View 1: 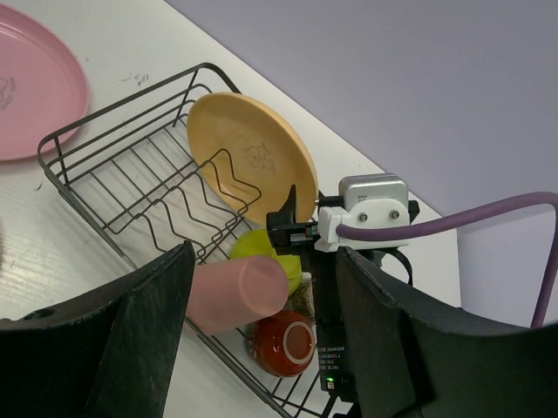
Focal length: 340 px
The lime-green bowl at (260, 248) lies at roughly 44.5 centimeters from the camera.
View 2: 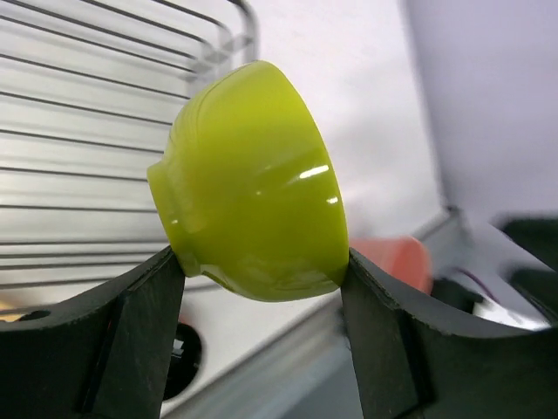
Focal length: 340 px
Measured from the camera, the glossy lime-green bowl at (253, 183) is 11.2 centimeters away.
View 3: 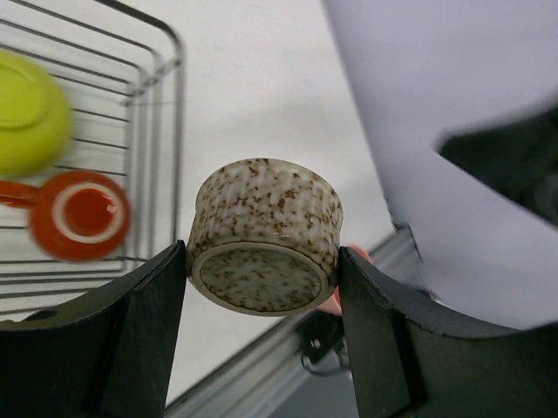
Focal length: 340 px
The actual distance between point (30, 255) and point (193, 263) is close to 27.5 centimeters.
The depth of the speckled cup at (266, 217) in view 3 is 12.0 centimeters.
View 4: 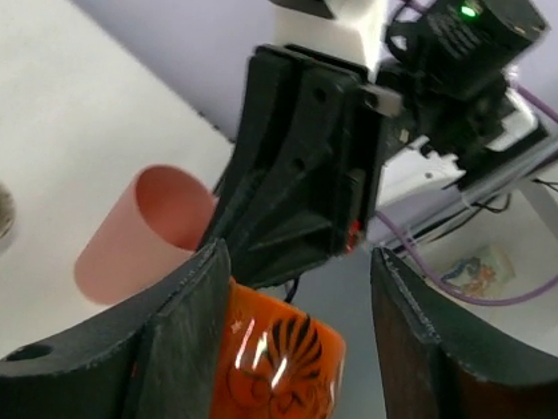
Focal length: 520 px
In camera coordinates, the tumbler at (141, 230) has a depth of 40.8 centimeters.
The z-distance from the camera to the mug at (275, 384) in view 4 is 18.5 centimeters.
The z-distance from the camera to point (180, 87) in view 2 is 37.5 centimeters.
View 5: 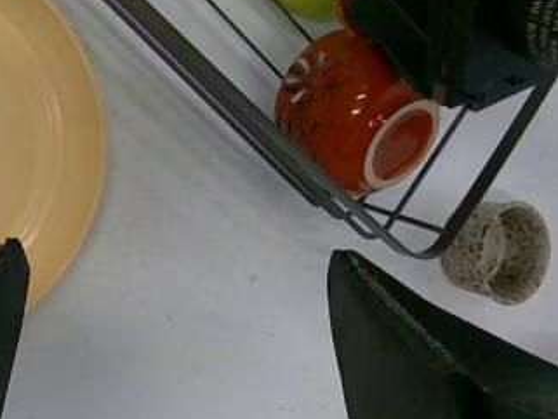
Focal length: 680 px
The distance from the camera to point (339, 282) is 14.3 centimeters.
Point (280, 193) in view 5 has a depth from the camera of 42.6 centimeters.
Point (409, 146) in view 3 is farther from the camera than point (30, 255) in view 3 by 38.2 centimeters.
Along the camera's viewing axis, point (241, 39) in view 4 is 72.6 centimeters out.
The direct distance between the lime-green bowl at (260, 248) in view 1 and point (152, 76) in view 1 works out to 30.8 centimeters.
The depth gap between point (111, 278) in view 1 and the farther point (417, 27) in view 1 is 12.7 centimeters.
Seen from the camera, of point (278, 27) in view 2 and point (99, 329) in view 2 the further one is point (278, 27) in view 2.
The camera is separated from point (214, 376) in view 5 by 41.3 centimeters.
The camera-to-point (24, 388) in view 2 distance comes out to 5.6 centimeters.
